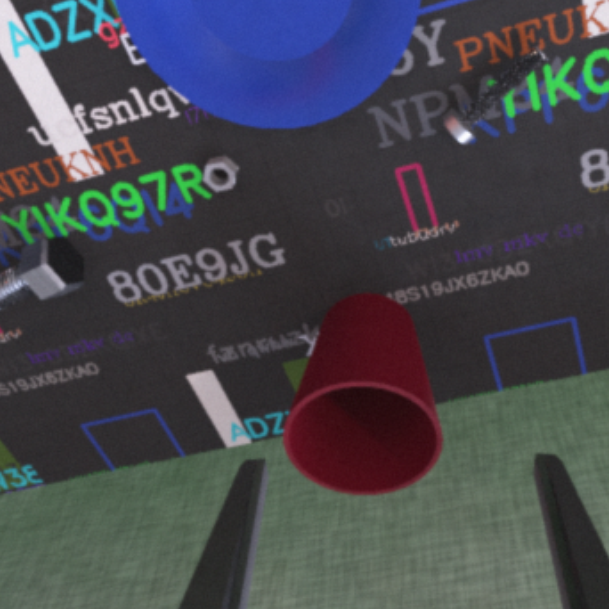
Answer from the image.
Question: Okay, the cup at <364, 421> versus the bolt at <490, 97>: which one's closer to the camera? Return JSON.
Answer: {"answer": "bolt"}

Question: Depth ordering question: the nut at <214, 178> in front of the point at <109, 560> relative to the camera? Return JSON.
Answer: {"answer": true}

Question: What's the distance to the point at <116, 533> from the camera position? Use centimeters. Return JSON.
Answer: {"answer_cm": 81.8}

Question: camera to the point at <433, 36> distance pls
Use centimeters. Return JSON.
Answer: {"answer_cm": 33.1}

